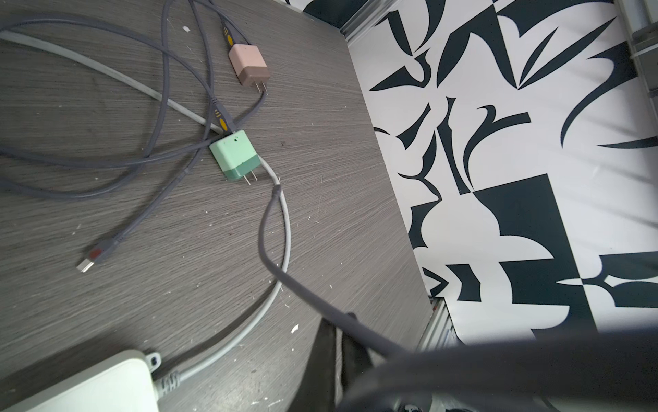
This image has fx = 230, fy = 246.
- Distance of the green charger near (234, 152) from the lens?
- 26.8 cm
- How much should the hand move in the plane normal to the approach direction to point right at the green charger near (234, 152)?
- 11.8 cm to the left, then 1.2 cm up
